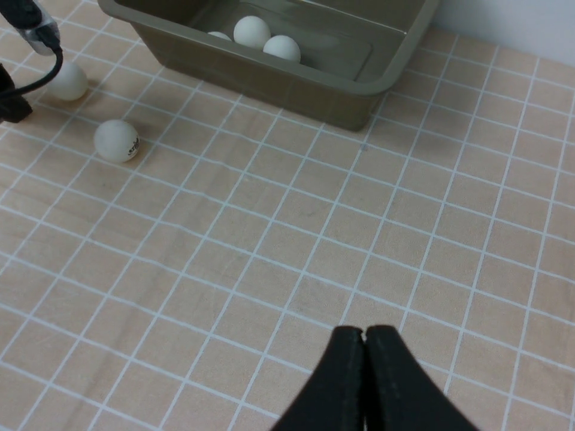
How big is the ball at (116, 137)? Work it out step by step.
Actual size ≈ 4.0 cm
Endpoints: (116, 120), (116, 162)
Apparent size = 162 - 120 = 42 px
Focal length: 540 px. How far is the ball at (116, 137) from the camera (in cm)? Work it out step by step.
Depth = focal length × actual size / apparent size = 540 × 4.0 / 42 = 51.4 cm
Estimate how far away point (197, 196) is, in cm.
51.4
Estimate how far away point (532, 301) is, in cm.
47.0
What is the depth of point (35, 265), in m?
0.470
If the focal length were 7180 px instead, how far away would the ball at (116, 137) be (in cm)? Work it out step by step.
Depth = focal length × actual size / apparent size = 7180 × 4.0 / 42 = 683.8 cm
